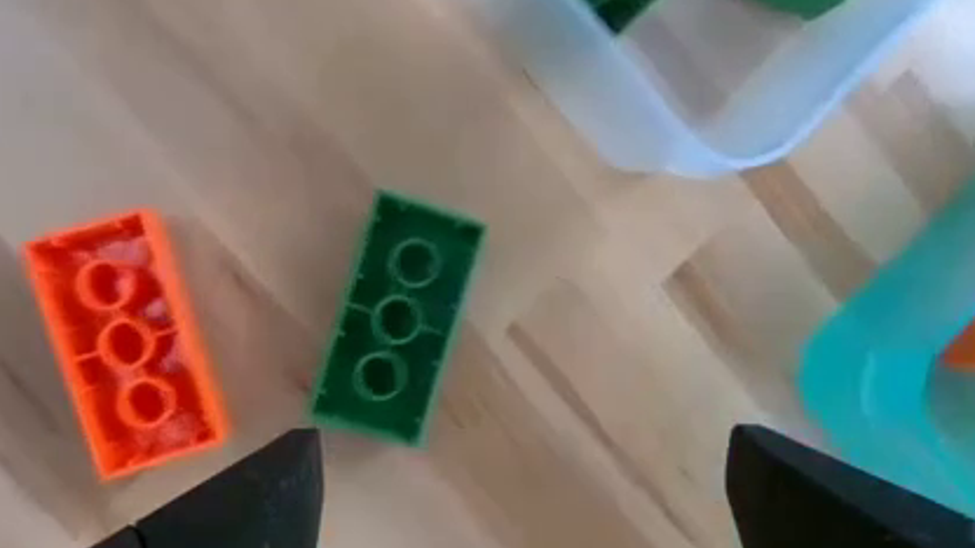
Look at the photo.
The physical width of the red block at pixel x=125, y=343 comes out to 35 mm.
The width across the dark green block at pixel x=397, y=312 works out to 32 mm.
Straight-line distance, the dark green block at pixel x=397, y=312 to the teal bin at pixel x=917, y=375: 134 mm.
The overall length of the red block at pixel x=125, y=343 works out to 65 mm.
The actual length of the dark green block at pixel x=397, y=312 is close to 64 mm.
